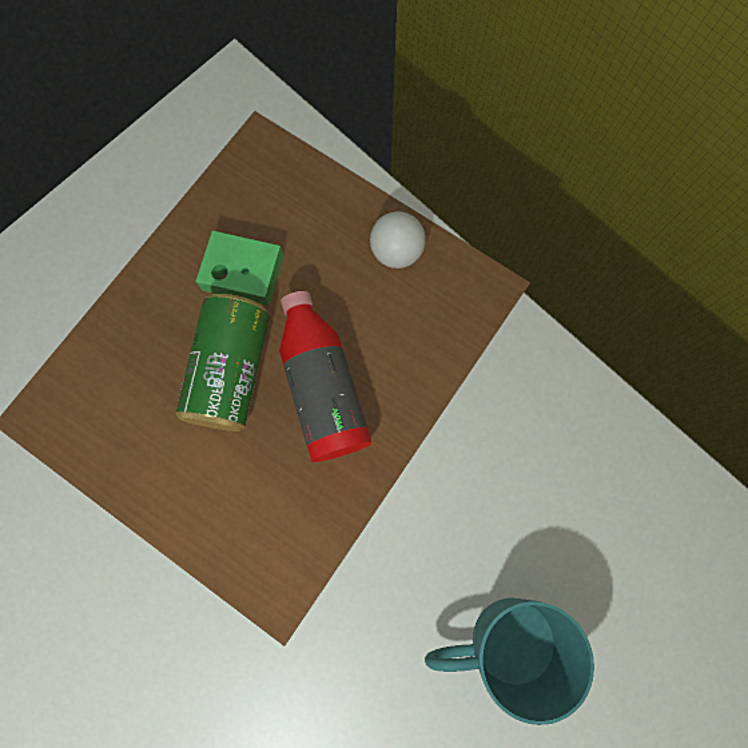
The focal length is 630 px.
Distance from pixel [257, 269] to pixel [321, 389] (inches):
6.0
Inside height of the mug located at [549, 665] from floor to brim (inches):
3.2
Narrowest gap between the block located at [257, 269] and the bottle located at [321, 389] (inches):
0.7
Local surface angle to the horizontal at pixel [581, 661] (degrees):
86
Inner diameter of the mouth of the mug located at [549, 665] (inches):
3.4
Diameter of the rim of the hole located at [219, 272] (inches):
0.7
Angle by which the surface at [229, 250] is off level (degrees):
0
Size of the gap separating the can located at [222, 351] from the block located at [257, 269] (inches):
0.6
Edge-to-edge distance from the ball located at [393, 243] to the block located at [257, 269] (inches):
3.6
